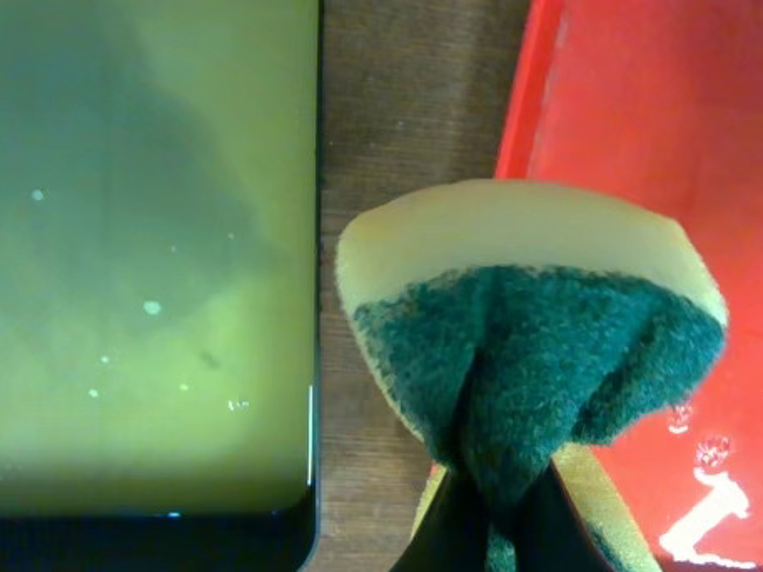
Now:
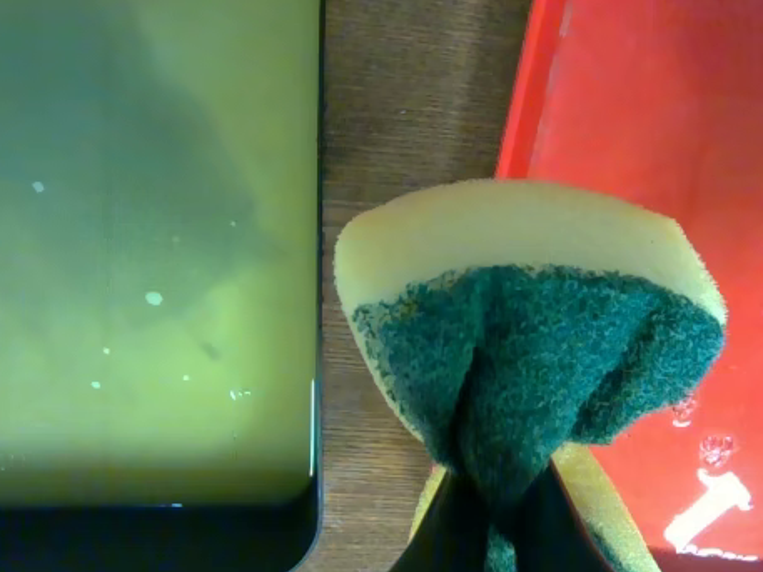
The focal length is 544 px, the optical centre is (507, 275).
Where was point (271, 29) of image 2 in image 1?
[269, 40]
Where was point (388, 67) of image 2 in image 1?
[385, 77]
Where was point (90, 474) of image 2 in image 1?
[88, 483]
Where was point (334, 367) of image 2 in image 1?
[333, 376]
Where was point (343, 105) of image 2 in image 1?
[341, 115]
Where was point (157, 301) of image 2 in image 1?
[155, 310]
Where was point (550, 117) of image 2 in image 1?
[546, 126]
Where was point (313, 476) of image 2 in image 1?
[310, 483]
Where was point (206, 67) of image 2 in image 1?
[204, 78]
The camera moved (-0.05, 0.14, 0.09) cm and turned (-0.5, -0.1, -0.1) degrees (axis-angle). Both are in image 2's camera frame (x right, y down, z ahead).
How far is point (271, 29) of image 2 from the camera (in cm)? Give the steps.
Match in image 1: (269, 40)
Lens distortion: small
Corrected for the turn = (269, 40) rotated by (0.5, 0.1, 0.1) degrees = (270, 34)
Disparity in y = 34 - 29 = 5 px, too small to triangulate
Depth by eye ≈ 18.1 cm
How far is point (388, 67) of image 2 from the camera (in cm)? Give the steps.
Match in image 1: (385, 77)
Lens distortion: small
Corrected for the turn = (385, 77) rotated by (0.5, 0.1, 0.1) degrees = (386, 71)
Disparity in y = 71 - 67 = 4 px, too small to triangulate
Depth by eye ≈ 19.2 cm
